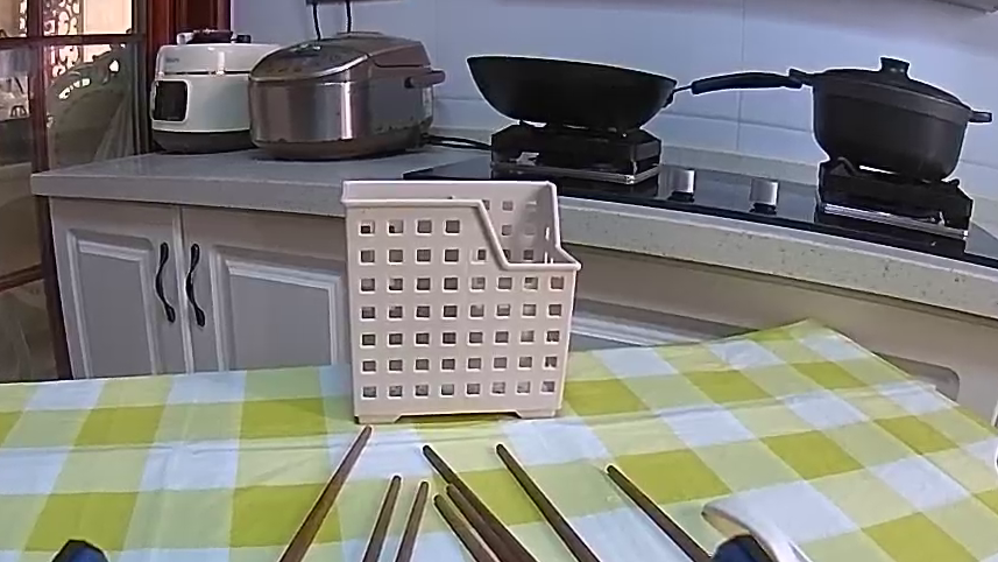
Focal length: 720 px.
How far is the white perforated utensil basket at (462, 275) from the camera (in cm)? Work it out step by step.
Real size ~ 14.1 cm
Edges: (350, 301), (573, 295)
Size in pixels = sqrt((573 - 350)**2 + (301 - 295)**2) = 223 px
Distance from the camera = focal length * real size / size in pixels = 720 * 14.1 / 223 = 45.5 cm
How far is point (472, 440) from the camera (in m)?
0.450
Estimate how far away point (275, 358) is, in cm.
104.7
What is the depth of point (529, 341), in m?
0.459
